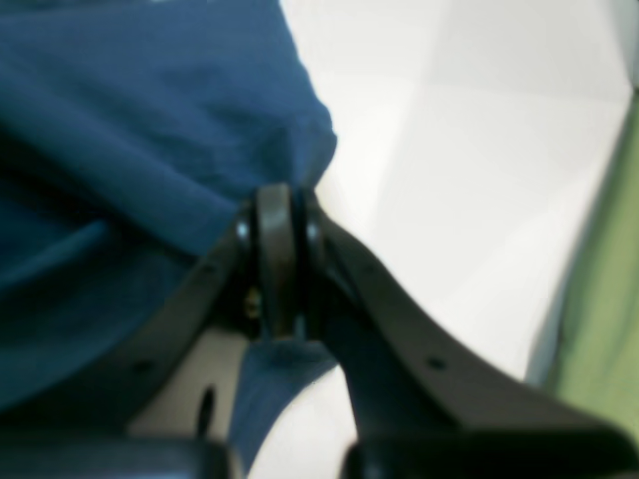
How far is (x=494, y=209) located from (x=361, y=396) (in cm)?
22.3

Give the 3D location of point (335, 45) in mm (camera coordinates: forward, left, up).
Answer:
(232, -10, 123)

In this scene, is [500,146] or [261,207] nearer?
[261,207]

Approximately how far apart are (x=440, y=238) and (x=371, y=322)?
0.194 meters

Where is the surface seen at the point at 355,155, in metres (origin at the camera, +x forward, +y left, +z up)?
(0.233, -0.022, 0.053)

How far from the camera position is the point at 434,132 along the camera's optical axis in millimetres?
252

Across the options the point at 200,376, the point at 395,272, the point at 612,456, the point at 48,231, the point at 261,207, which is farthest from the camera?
the point at 395,272

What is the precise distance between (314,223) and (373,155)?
151mm

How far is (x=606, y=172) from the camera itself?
30.2 centimetres

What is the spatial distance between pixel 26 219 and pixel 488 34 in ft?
1.016

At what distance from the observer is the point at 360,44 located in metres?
0.238

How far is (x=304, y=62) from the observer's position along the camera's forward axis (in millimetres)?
225

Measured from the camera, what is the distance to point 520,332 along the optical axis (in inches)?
10.46

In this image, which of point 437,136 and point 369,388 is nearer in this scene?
point 369,388

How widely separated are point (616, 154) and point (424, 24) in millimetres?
191

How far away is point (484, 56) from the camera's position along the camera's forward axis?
26.8 cm

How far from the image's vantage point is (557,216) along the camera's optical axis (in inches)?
11.13

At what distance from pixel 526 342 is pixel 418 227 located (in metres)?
0.116

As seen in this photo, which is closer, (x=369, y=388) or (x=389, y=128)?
(x=369, y=388)

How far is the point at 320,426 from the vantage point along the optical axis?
0.706 feet

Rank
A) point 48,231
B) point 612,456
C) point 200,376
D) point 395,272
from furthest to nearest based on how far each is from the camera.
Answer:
point 395,272
point 48,231
point 200,376
point 612,456

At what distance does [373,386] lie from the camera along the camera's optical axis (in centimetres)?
7.3

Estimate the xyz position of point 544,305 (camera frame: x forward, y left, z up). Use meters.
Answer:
(0.274, -0.161, -0.047)
